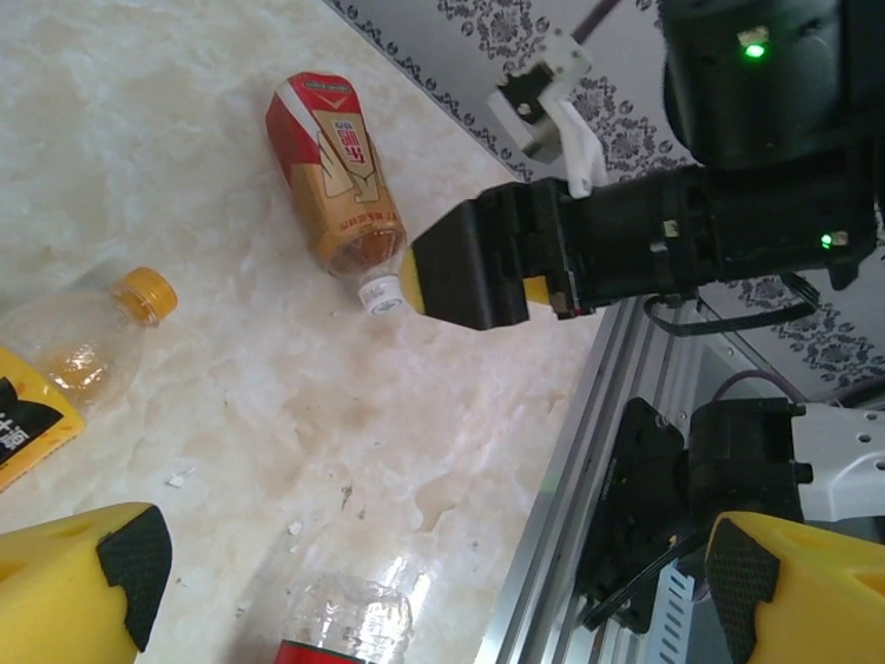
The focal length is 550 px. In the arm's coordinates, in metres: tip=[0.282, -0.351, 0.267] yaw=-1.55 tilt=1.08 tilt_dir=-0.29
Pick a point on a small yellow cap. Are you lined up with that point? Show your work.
Small yellow cap: pixel (148, 296)
Spot straight below the gripper: (192, 617)
Gap right in the picture ≈ -0.064 m
Gap up in the picture ≈ 0.149 m
Picture right, in the arm's axes = (cos(yaw), sin(yaw)) = (cos(-1.55), sin(-1.55)) = (0.021, -1.000)
Picture up, in the arm's axes = (-sin(yaw), cos(yaw)) = (1.000, 0.021)
Move = gap right × picture right + gap up × picture up = -0.064 × (0.021, -1.000) + 0.149 × (1.000, 0.021) = (0.148, 0.067) m
Target = tip + move = (0.282, -0.351) + (0.148, 0.067) = (0.430, -0.284) m
Distance to move = √(0.148² + 0.067²) = 0.162 m
Lined up (within 0.02 m)? 0.162 ≥ 0.02, so no
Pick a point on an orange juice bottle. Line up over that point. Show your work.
Orange juice bottle: pixel (72, 345)
Spot straight below the gripper: (192, 617)
Gap right in the picture ≈ -0.089 m
Gap up in the picture ≈ 0.114 m
Picture right, in the arm's axes = (cos(yaw), sin(yaw)) = (cos(-1.55), sin(-1.55)) = (0.021, -1.000)
Picture up, in the arm's axes = (-sin(yaw), cos(yaw)) = (1.000, 0.021)
Move = gap right × picture right + gap up × picture up = -0.089 × (0.021, -1.000) + 0.114 × (1.000, 0.021) = (0.112, 0.091) m
Target = tip + move = (0.282, -0.351) + (0.112, 0.091) = (0.394, -0.260) m
Distance to move = √(0.112² + 0.091²) = 0.144 m
Lined up before moving (within 0.02 m)? 0.144 ≥ 0.02, so no
